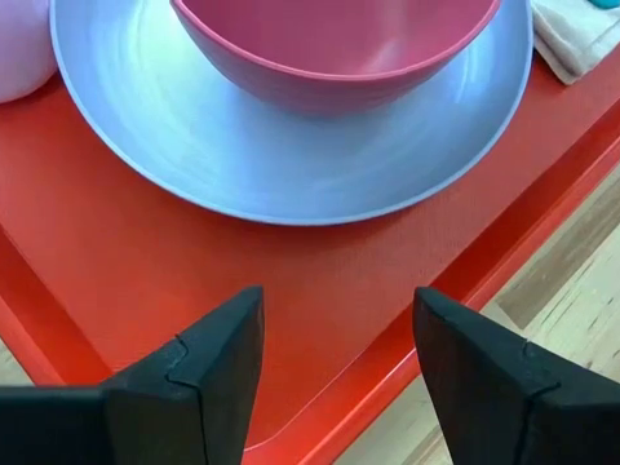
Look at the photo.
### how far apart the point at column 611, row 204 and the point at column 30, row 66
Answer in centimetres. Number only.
32.3

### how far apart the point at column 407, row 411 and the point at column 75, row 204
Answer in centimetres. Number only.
20.1

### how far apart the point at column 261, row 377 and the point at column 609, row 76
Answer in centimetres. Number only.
27.9

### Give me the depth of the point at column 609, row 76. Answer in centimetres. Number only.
26.4

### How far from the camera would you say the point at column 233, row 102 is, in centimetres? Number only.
22.9

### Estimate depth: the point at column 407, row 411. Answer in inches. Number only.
8.2

